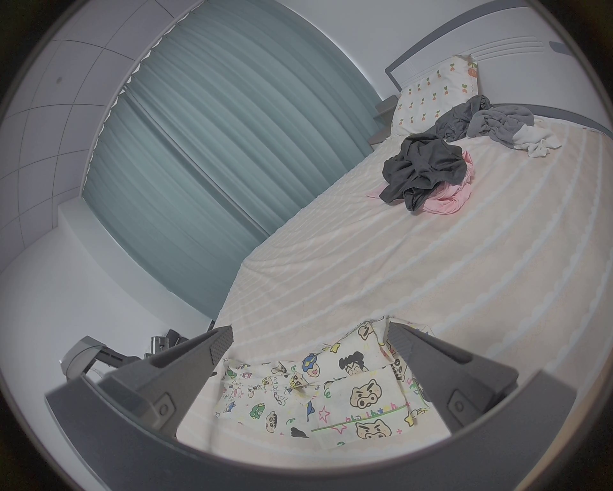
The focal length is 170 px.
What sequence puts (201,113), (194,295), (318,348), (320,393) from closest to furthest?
(320,393), (318,348), (201,113), (194,295)

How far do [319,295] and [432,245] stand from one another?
317 millimetres

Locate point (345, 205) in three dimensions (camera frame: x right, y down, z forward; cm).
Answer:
(19.1, -19.7, 77.0)

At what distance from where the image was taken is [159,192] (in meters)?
1.31

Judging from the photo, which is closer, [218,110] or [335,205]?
[335,205]

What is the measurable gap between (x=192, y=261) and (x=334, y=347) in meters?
2.02

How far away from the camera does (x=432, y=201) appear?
1.109ft

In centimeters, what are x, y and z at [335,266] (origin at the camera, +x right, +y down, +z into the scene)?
(9.0, 6.2, 50.4)

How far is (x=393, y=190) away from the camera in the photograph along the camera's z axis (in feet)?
1.47

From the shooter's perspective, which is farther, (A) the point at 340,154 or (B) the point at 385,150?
(A) the point at 340,154

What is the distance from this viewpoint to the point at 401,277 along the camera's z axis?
31.4cm

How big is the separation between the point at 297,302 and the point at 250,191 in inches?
49.04

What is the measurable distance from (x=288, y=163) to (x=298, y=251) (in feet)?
3.13

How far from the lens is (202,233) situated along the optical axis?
158.2cm

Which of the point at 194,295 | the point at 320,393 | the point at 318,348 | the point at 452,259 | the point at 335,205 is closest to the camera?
the point at 320,393

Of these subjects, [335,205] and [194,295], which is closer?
[335,205]

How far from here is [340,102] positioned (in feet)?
3.80

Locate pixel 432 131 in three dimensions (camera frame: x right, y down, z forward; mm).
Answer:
(588, -531, 547)

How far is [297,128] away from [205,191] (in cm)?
101.8

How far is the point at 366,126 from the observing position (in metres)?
1.31

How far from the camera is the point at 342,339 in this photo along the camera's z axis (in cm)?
25.7

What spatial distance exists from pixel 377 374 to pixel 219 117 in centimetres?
180.5

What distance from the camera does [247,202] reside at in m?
1.48
